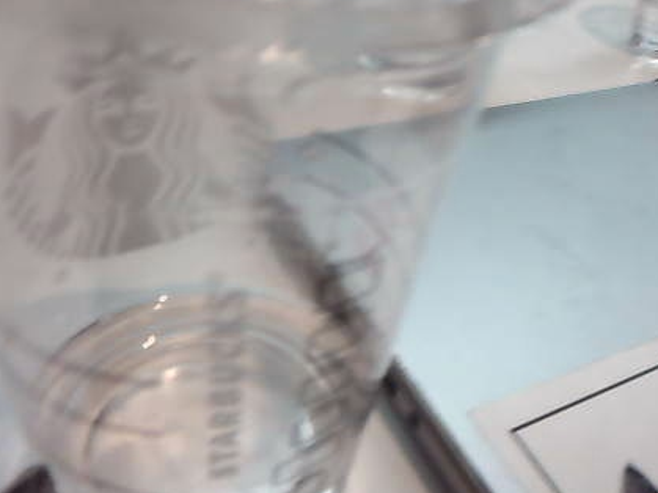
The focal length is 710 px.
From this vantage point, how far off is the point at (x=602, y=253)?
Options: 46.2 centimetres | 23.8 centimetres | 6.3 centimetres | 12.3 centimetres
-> 23.8 centimetres
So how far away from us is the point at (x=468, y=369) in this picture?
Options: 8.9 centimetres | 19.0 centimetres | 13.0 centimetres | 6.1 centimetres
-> 19.0 centimetres
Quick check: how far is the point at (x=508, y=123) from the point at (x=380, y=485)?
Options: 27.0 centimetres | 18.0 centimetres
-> 18.0 centimetres
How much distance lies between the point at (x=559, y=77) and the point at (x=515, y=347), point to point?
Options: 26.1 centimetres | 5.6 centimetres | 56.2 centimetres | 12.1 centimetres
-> 26.1 centimetres
